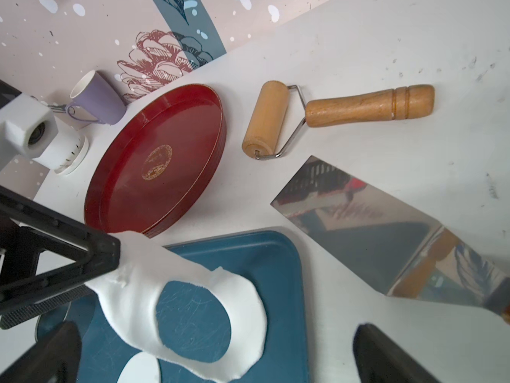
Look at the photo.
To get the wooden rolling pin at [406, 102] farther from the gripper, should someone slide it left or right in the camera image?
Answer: right
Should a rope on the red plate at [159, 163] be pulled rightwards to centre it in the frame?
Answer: yes
